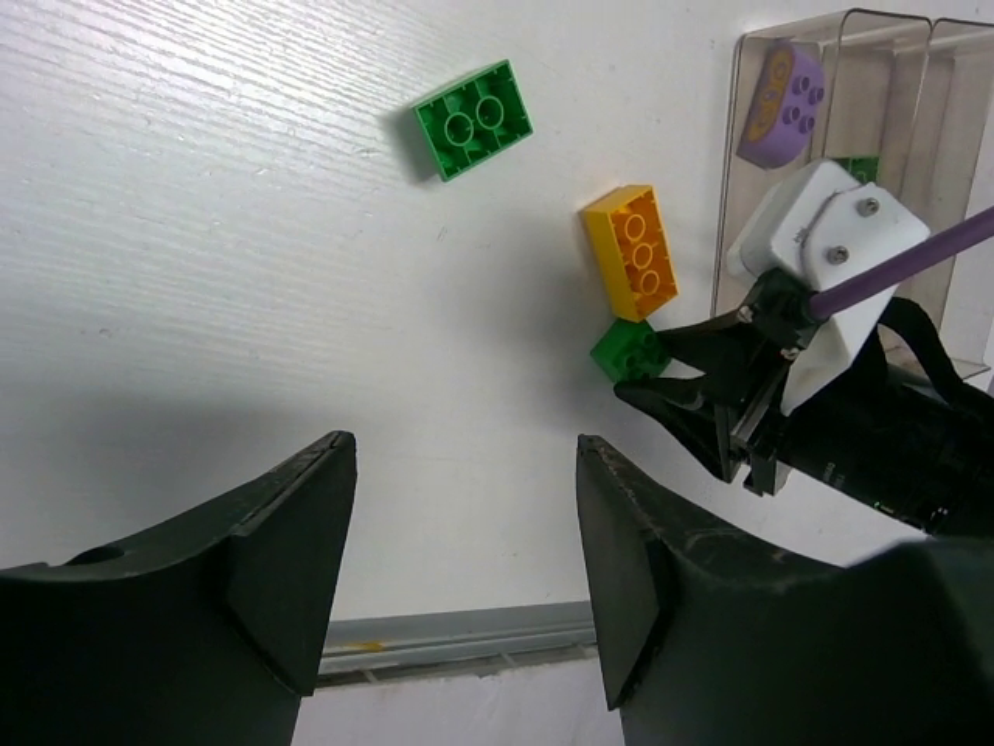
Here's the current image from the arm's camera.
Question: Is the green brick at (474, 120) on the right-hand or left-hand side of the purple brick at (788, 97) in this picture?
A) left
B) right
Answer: A

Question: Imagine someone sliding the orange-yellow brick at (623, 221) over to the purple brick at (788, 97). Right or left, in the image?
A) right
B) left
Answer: A

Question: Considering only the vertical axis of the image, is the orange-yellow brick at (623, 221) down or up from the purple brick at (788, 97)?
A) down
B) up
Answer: A

